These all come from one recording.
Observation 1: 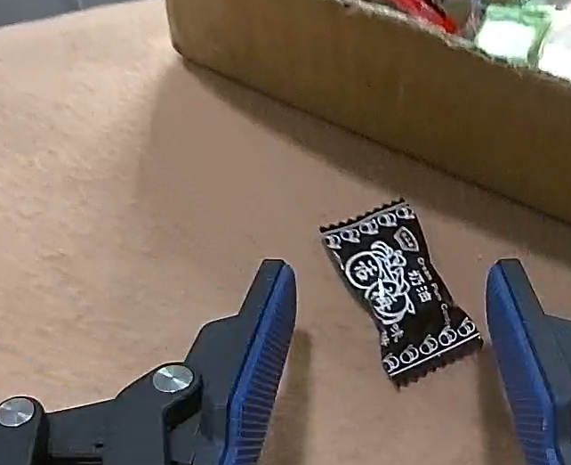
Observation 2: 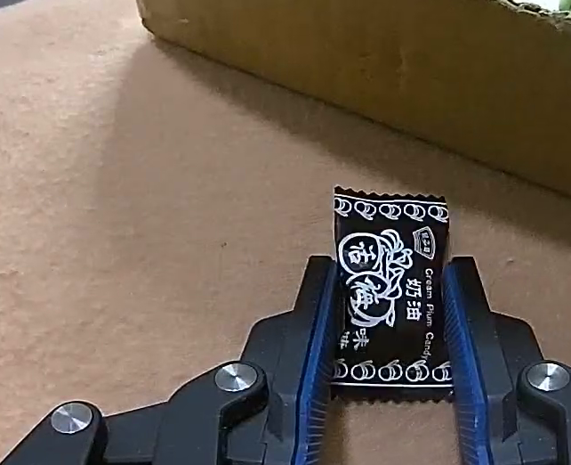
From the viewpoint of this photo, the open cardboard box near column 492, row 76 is 4.1 inches away.
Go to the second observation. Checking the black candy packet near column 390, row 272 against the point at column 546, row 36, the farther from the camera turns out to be the black candy packet near column 390, row 272.
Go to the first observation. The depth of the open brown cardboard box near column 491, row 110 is 5.2 inches.
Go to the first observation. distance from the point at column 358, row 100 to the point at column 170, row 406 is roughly 4.4 inches
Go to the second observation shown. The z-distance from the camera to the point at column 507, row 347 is 3.5 inches.
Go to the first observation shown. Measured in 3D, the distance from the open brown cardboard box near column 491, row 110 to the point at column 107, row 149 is 4.9 inches.
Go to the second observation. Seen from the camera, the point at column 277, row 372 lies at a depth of 3.5 inches.
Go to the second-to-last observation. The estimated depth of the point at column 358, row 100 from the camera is 6.4 inches.
